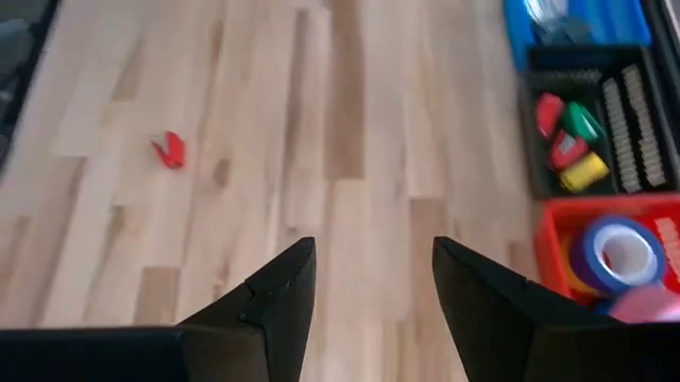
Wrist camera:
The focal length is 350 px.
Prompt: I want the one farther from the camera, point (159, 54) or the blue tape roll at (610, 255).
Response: Point (159, 54).

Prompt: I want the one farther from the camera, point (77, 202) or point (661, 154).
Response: Point (77, 202).

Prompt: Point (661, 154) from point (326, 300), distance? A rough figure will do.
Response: 13 inches.

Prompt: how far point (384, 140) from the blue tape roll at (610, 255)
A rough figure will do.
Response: 9 inches.

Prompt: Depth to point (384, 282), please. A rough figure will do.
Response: 13 inches.

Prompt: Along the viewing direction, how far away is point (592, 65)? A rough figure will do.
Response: 14 inches.

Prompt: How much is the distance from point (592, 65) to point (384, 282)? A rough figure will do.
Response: 12 inches.

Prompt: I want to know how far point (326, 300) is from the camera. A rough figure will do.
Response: 13 inches.

